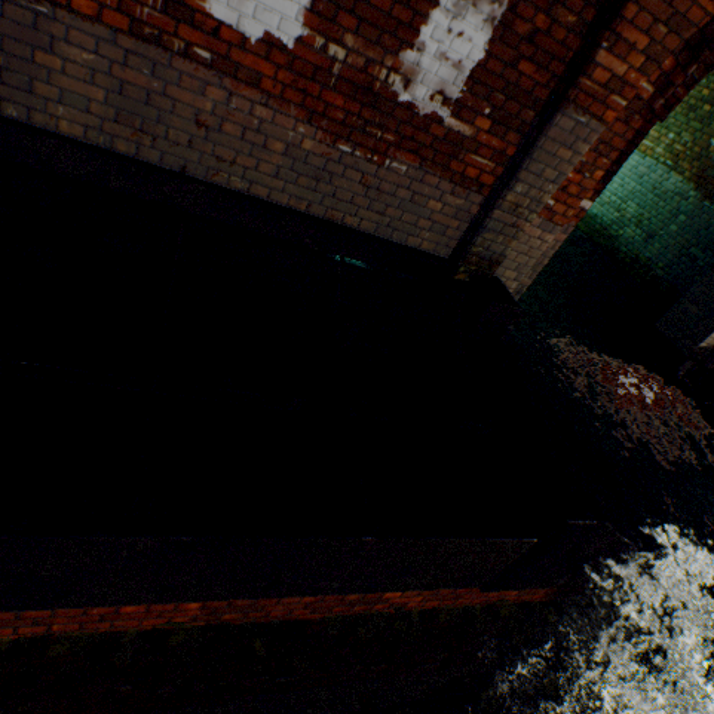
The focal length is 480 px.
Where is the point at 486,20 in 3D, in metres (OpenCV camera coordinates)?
(0.87, -2.28, 3.00)

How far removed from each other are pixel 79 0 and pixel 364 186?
2.10 meters

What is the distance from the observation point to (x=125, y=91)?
9.46 feet

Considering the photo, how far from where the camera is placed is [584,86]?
3238 millimetres

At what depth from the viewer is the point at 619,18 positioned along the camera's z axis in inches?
115

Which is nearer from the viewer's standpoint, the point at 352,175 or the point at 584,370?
the point at 352,175

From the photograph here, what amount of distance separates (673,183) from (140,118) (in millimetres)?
8204

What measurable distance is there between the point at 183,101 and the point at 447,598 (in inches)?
163

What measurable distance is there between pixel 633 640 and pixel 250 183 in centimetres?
783

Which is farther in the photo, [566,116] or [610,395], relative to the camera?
[610,395]

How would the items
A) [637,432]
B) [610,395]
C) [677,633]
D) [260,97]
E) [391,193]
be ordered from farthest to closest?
1. [677,633]
2. [610,395]
3. [637,432]
4. [391,193]
5. [260,97]

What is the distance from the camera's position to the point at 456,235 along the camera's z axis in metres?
4.20

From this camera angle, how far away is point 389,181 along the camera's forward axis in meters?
3.70

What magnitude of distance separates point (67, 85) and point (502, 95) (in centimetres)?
295

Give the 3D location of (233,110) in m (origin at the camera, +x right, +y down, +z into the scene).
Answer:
(-0.83, -1.69, 3.09)

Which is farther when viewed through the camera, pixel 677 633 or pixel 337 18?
pixel 677 633

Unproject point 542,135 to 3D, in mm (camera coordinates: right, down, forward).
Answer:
(1415, -1700, 3464)

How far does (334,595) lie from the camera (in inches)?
133

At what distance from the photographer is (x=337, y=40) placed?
9.56 feet

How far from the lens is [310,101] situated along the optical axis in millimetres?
3147

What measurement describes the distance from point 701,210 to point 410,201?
6.00m

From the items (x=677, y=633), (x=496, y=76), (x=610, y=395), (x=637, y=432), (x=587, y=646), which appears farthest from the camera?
(x=677, y=633)

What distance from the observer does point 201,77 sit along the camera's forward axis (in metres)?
2.91
